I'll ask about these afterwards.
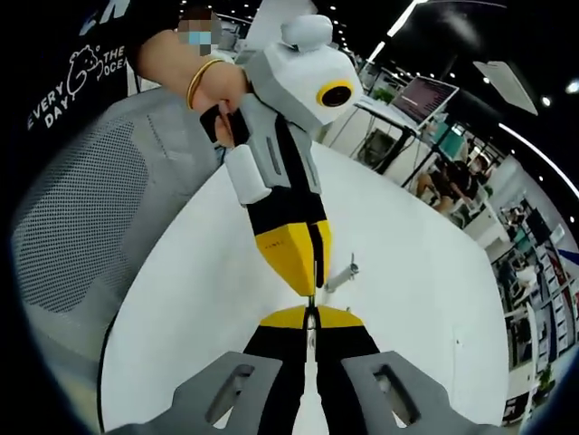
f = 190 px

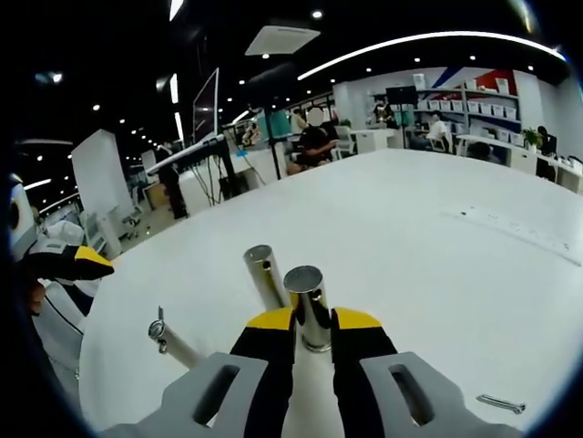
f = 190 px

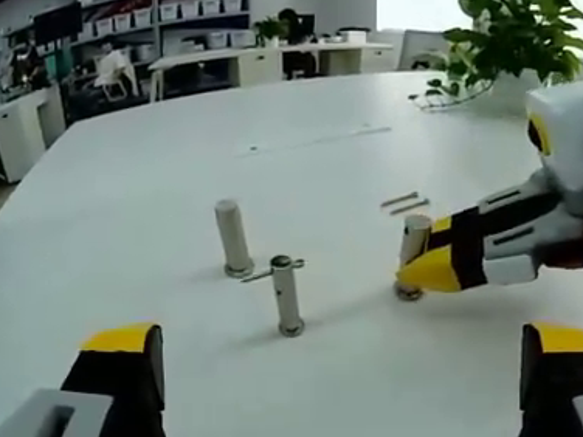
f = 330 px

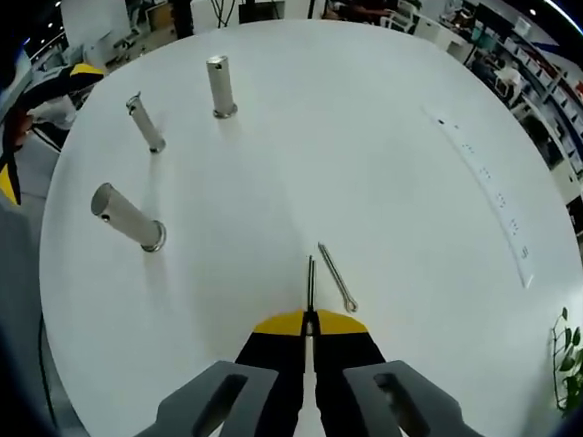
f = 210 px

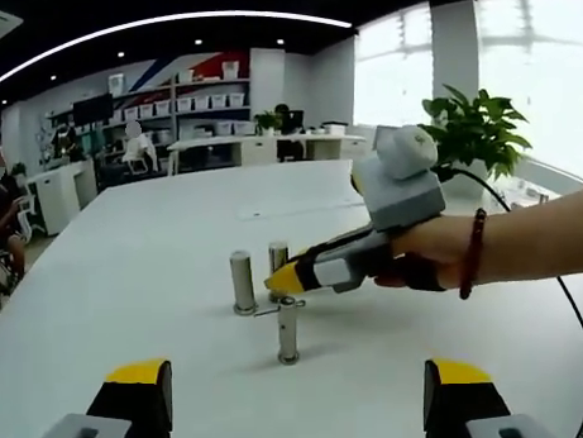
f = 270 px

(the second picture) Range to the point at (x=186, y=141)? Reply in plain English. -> Looks like 3968 millimetres.
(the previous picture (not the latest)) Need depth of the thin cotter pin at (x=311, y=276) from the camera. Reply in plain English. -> It's about 136 millimetres away.
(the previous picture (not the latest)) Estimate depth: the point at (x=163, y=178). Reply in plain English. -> Maybe 160 millimetres.
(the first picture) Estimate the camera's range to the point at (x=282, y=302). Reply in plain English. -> Looks like 213 millimetres.
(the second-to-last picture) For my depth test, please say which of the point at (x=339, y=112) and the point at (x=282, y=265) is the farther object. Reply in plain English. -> That would be the point at (x=339, y=112).
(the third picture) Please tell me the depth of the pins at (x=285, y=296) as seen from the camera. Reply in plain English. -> 199 millimetres, roughly.
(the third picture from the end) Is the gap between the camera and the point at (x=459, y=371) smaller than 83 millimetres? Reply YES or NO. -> NO
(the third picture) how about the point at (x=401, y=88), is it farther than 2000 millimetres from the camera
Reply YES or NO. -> NO
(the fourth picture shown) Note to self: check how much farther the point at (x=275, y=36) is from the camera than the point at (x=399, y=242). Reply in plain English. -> The gap is 154 millimetres.
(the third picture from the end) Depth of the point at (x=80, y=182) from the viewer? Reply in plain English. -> Roughly 465 millimetres.
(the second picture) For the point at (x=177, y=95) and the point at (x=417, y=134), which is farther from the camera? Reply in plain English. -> The point at (x=417, y=134), it's more distant.
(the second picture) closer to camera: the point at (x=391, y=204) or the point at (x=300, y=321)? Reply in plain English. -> the point at (x=300, y=321)
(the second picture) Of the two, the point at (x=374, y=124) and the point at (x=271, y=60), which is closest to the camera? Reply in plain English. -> The closer one is the point at (x=271, y=60).
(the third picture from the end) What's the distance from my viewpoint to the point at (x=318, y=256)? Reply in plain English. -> 288 millimetres, roughly.
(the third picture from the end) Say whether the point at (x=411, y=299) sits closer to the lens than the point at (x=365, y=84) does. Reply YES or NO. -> YES
